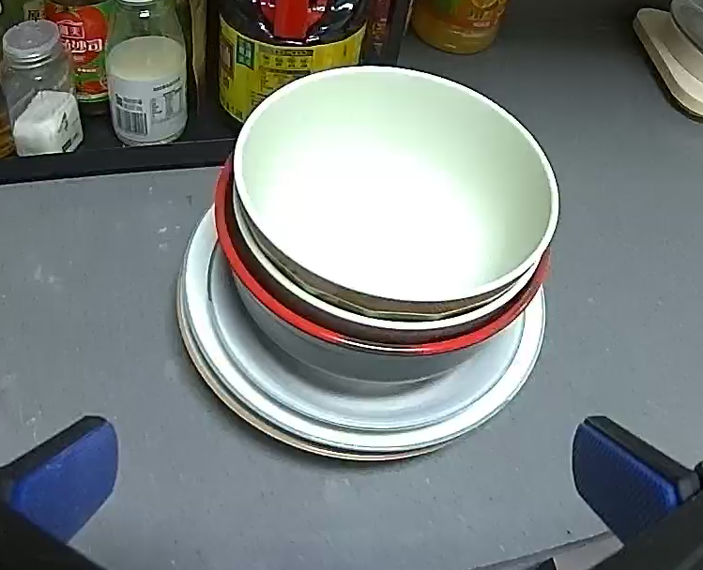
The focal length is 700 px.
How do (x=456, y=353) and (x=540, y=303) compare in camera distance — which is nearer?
(x=456, y=353)

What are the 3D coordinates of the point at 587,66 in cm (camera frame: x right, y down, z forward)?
(23.1, -21.2, 63.1)

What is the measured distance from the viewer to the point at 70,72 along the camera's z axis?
0.416m

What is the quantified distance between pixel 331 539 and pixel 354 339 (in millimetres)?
119

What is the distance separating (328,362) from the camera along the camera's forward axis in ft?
1.050

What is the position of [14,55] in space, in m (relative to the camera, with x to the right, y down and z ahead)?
(-0.208, -0.140, 0.378)

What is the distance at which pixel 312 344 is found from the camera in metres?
0.309

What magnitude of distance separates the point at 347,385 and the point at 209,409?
8.1 cm

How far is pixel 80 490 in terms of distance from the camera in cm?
11.9

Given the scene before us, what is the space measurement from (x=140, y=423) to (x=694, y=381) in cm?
35.2

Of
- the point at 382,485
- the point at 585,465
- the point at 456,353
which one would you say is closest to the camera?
the point at 585,465

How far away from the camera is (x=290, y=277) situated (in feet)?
0.953

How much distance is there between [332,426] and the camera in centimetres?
34.1

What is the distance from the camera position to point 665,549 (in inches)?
2.97

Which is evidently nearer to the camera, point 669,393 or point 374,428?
point 374,428

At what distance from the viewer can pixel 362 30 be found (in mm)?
434

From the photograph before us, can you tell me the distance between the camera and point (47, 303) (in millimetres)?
396

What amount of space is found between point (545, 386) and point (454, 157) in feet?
0.498

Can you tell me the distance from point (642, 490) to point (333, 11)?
0.372 meters

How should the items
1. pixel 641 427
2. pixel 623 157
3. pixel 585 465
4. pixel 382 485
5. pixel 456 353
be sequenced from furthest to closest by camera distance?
pixel 623 157 → pixel 641 427 → pixel 382 485 → pixel 456 353 → pixel 585 465

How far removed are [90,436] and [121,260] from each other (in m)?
0.315

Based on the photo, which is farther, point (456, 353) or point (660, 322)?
point (660, 322)

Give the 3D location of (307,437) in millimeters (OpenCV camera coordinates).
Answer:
(-22, 75, 338)
